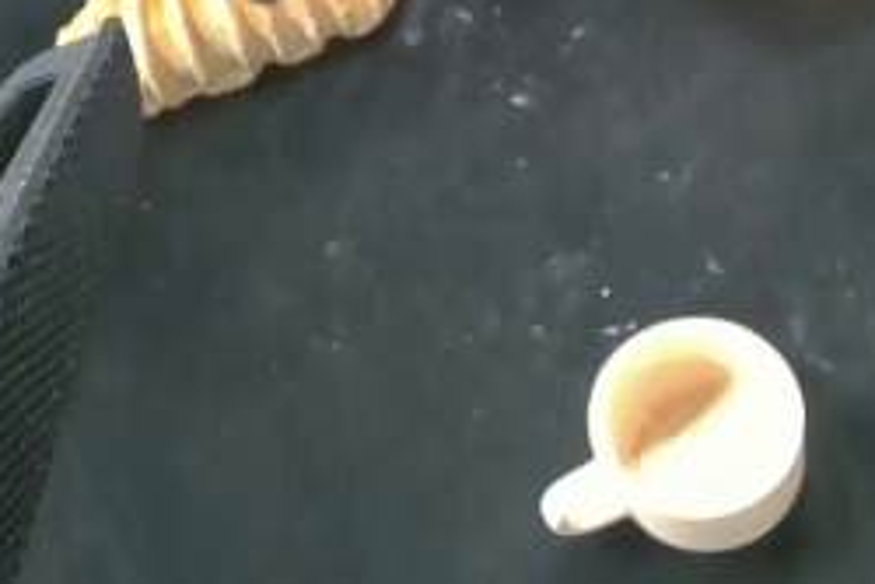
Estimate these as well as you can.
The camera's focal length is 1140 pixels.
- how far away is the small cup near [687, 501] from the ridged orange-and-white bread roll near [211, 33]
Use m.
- I'd say 0.26 metres.
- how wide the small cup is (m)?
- About 0.06 metres.
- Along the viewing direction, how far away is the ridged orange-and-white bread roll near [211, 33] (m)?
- Looks like 0.45 metres.
